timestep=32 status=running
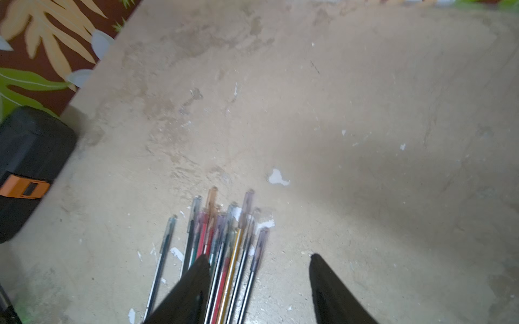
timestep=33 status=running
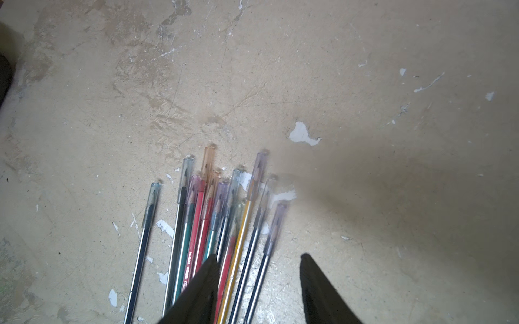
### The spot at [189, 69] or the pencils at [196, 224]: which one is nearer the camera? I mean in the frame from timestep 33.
the pencils at [196, 224]

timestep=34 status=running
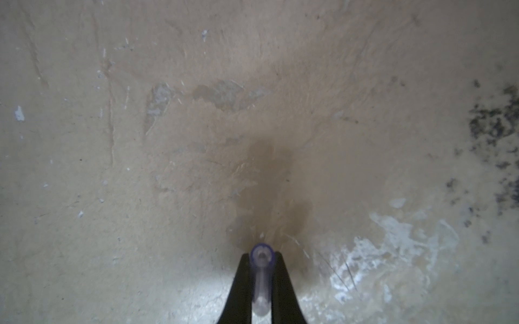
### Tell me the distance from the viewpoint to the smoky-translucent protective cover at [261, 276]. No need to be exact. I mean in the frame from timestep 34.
roughly 0.09 m

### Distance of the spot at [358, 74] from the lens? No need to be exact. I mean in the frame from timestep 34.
roughly 0.09 m

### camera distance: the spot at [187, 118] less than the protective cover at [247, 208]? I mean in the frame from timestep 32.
no

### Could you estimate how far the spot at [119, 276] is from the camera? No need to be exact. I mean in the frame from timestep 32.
roughly 0.28 m

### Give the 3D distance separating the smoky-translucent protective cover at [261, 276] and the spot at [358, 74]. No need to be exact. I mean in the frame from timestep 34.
roughly 0.11 m

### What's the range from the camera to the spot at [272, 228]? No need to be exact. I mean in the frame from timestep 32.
roughly 0.24 m

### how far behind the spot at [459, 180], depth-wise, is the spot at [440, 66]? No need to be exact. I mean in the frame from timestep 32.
roughly 0.04 m

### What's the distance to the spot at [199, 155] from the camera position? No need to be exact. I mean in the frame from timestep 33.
roughly 0.21 m

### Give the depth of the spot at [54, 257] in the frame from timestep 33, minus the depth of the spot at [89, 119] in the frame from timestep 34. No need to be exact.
0.13 m

